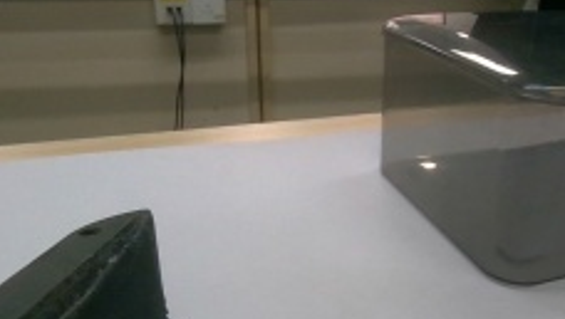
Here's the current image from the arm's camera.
Query: Depth estimate for pixel (516,226), please.
Result: 236 millimetres
Query: Depth of pixel (306,147) from the viewer?
Result: 420 millimetres
Query: Please report the distance between the lens and pixel (506,260).
Result: 245 millimetres
